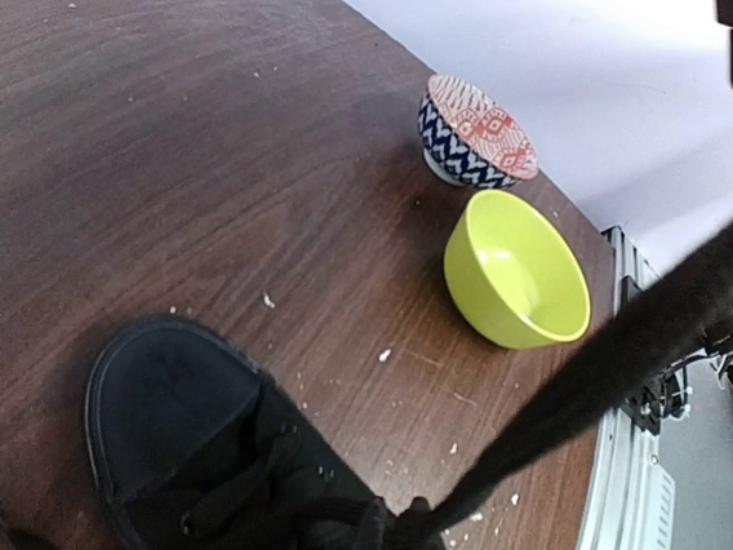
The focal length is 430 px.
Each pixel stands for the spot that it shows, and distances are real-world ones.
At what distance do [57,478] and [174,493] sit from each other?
6.1 centimetres

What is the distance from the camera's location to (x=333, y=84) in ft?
1.163

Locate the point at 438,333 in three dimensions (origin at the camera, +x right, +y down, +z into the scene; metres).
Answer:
(0.044, 0.036, 0.261)

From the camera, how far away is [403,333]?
0.247m

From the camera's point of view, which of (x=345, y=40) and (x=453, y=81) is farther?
(x=345, y=40)

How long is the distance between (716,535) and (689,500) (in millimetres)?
85

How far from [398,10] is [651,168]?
0.403m

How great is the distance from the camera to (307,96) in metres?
0.325

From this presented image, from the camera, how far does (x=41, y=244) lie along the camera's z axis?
165 millimetres

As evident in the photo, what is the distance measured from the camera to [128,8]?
27.8 centimetres

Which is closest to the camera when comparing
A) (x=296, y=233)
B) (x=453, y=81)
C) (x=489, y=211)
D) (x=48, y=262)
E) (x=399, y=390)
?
(x=48, y=262)

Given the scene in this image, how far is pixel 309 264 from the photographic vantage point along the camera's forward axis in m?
0.240

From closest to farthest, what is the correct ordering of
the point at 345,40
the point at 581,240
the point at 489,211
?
the point at 489,211, the point at 345,40, the point at 581,240

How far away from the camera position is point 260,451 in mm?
129

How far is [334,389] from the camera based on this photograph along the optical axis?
0.207 m

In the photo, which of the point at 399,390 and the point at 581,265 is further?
the point at 581,265

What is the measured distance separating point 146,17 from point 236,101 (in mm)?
125

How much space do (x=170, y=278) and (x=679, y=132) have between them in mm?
583

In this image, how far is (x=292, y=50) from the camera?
0.354m

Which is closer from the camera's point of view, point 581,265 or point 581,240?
point 581,265

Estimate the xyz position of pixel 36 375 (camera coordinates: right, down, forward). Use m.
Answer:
(-0.135, 0.039, 0.139)

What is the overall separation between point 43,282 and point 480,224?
0.265m

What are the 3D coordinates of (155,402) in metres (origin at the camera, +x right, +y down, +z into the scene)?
(-0.069, 0.040, 0.126)
